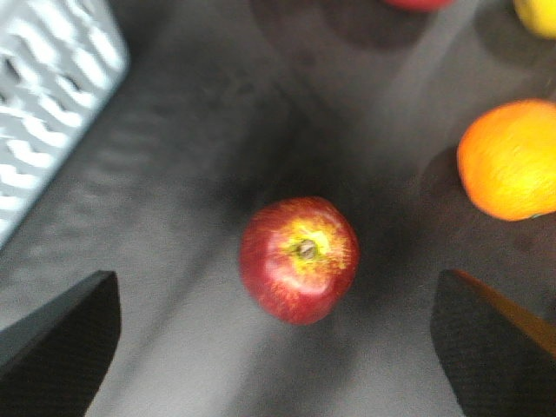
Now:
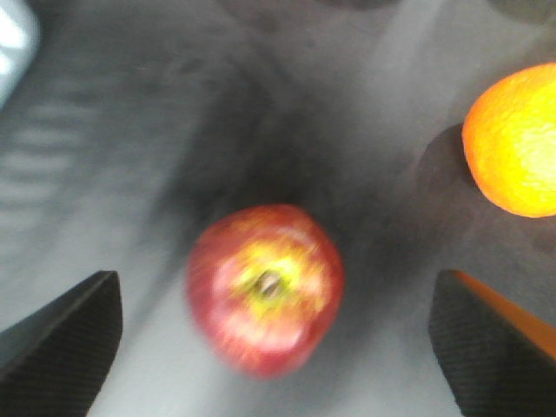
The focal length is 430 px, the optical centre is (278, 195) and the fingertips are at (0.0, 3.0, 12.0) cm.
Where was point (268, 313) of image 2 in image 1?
[305, 268]
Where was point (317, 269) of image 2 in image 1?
[341, 241]
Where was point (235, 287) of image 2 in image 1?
[283, 249]
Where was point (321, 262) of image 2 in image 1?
[344, 236]
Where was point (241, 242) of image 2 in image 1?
[287, 218]
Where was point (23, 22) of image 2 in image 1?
[118, 48]
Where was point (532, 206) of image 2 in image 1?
[506, 210]
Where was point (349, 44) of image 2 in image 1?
[371, 78]
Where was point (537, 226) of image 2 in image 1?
[513, 228]
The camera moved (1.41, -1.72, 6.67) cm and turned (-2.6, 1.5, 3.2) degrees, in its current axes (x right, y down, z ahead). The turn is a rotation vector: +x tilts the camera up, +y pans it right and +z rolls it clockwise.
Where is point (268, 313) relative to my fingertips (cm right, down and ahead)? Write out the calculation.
Same point in image 1: (305, 268)
Lens distortion: small
Without the rotation = (305, 268) rotated by (2.6, -1.5, -3.2) degrees = (297, 247)
Disparity in y = 247 - 313 = -66 px
Pixels from centre = 247 - 195 = 52 px
Depth = (focal length · move down - pixels from centre · move ahead) / disparity = (430 · (-1.72) - 52 · 6.67) / (-66) = (-739.6 - 346.84) / (-66) = -1086.44 / (-66) = 16.5 cm
Right of the camera = (x - centre x) · depth / focal length = (268 - 278) · 16.5 / 430 = -0.4 cm
Down from the camera = (y - centre y) · depth / focal length = (313 - 195) · 16.5 / 430 = 4.5 cm
From the fingertips = (right, down, depth) - fingertips = (-0.4, 4.5, 16.5) - (0.0, 3.0, 12.0) = (-0.4, 1.5, 4.5) cm
Between the fingers? no
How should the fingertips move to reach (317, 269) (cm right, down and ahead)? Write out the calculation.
Same point in image 1: (341, 241)
Lens distortion: small
Without the rotation = (341, 241) rotated by (2.6, -1.5, -3.2) degrees = (331, 218)
Disparity in y = 218 - 269 = -51 px
Pixels from centre = 218 - 195 = 23 px
Depth = (focal length · move down - pixels from centre · move ahead) / disparity = (430 · (-1.72) - 23 · 6.67) / (-51) = (-739.6 - 153.41) / (-51) = -893.01 / (-51) = 17.5 cm
Right of the camera = (x - centre x) · depth / focal length = (317 - 278) · 17.5 / 430 = 1.6 cm
Down from the camera = (y - centre y) · depth / focal length = (269 - 195) · 17.5 / 430 = 3.0 cm
From the fingertips = (right, down, depth) - fingertips = (1.6, 3.0, 17.5) - (0.0, 3.0, 12.0) = (1.6, 0.0, 5.5) cm
Between the fingers? no
